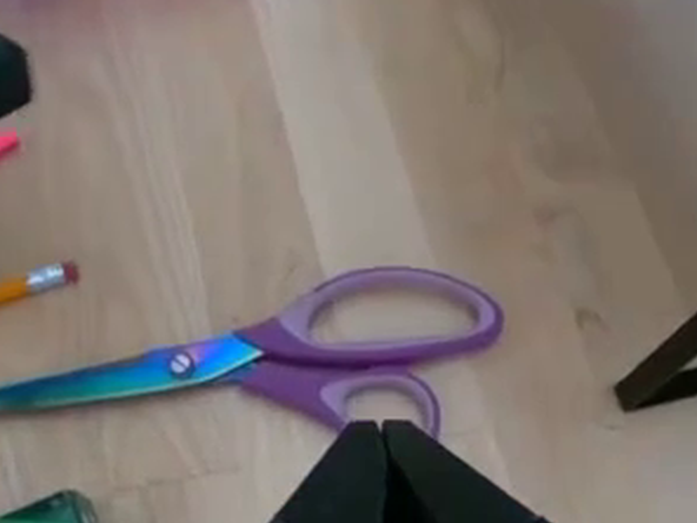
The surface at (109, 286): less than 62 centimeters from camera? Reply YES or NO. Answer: YES
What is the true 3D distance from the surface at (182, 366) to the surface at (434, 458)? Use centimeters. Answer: 19.3 centimeters
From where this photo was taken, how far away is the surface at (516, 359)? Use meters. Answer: 0.292 meters
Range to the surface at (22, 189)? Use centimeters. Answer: 30.7 centimeters
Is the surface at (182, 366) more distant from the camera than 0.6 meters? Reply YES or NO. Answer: NO
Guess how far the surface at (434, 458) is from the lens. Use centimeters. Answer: 9.1 centimeters
